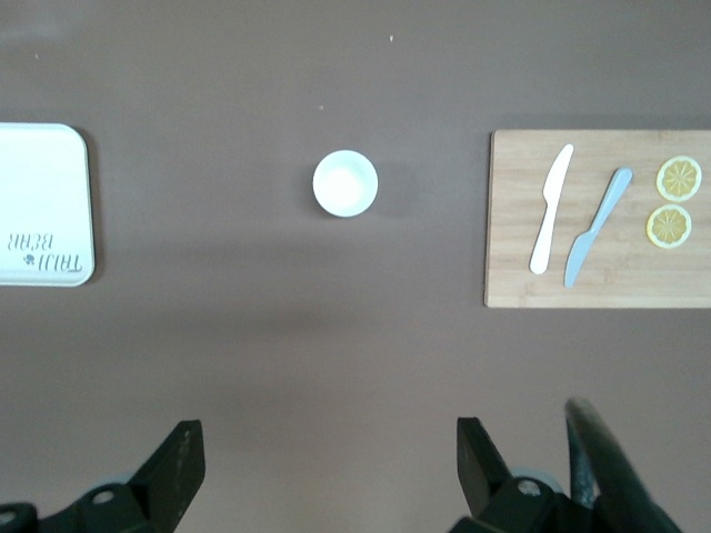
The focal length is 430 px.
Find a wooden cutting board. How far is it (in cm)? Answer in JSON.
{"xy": [626, 272], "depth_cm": 58.7}
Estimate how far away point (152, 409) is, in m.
0.637
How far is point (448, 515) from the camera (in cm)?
65.6
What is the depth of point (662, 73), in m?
0.559
